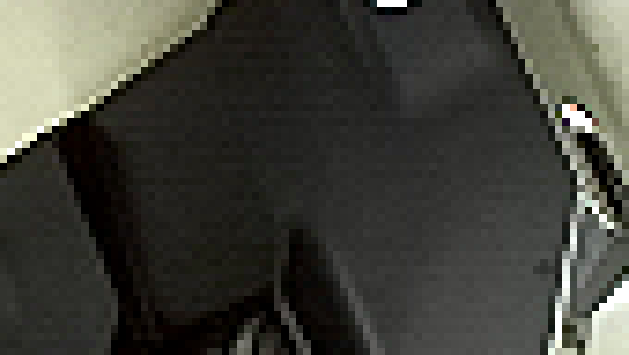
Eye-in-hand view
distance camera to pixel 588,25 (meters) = 0.671
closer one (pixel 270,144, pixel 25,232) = pixel 270,144
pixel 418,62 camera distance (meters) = 0.477
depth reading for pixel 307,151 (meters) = 0.518
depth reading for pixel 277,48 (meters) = 0.527
